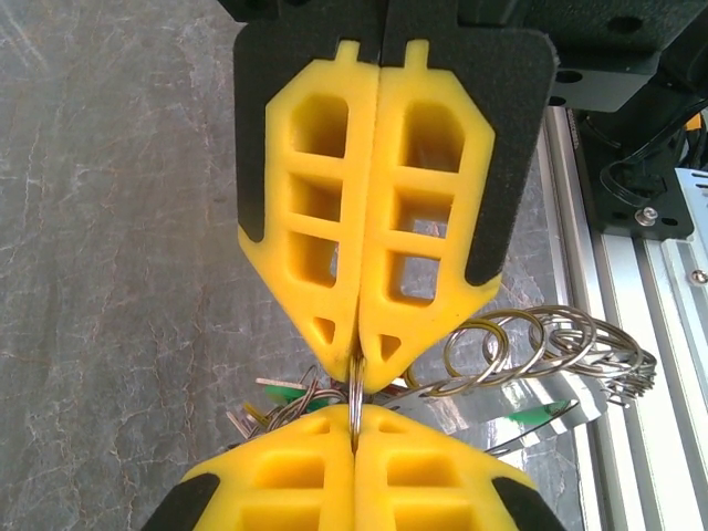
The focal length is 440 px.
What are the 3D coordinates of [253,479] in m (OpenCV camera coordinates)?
(-0.014, 0.032, 0.065)

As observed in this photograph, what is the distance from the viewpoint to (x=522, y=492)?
0.059 meters

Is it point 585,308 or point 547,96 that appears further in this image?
point 585,308

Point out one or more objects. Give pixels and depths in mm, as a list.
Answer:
- aluminium rail (653, 321): 273 mm

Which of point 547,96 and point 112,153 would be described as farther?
point 112,153

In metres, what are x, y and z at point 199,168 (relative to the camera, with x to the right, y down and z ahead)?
(-0.107, -0.071, 0.313)

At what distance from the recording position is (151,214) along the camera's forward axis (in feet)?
0.957

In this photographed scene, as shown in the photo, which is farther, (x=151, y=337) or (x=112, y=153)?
(x=112, y=153)

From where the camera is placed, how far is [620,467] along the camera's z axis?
0.230m

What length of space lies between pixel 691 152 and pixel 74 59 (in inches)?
20.38

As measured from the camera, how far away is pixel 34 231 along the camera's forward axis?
280 mm

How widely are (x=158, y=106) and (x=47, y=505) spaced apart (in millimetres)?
277

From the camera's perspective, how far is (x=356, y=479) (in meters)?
0.063

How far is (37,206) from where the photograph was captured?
29.0cm

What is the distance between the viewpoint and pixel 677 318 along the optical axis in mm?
274

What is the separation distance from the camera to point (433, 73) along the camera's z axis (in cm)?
6.6

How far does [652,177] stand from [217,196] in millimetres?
316

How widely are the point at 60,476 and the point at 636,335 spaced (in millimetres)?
331
